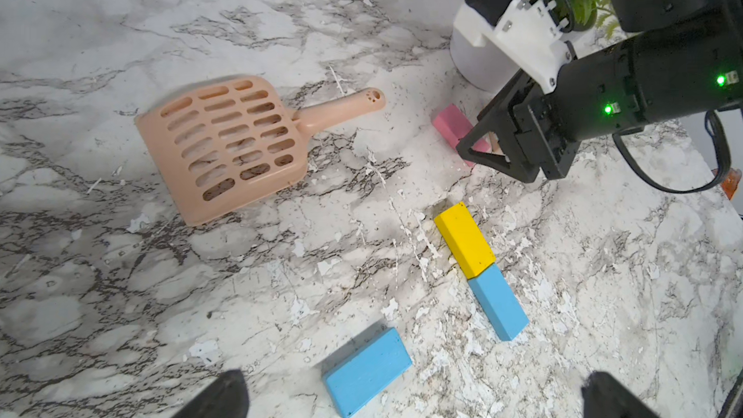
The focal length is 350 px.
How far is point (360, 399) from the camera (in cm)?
23.2
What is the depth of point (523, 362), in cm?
30.9
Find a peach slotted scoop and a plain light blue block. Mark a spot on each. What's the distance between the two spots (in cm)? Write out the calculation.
Peach slotted scoop: pixel (225, 141), depth: about 24.5 cm
Plain light blue block: pixel (365, 374), depth: about 23.9 cm
Difference in the image plane: about 18.2 cm
Depth difference = 24.5 - 23.9 = 0.6 cm
Distance = sqrt(difference in the image plane^2 + depth difference^2) = sqrt(18.2^2 + 0.6^2) = 18.2 cm
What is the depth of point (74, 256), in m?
0.208
